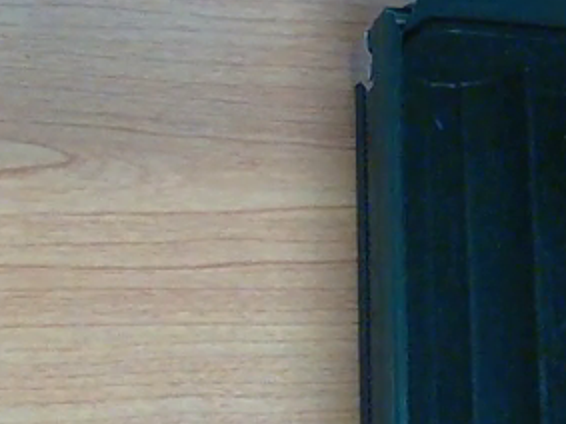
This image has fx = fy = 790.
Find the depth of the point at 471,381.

Approx. 25.6 cm.

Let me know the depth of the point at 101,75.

Approx. 25.7 cm.

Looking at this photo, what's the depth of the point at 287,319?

Approx. 25.8 cm.

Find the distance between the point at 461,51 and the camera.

Approx. 25.9 cm.

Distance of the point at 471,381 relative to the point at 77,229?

Approx. 13.6 cm.

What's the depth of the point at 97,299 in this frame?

Approx. 24.3 cm.

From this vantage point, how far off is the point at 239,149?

Approx. 26.4 cm.

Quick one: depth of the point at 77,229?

Approx. 24.6 cm.

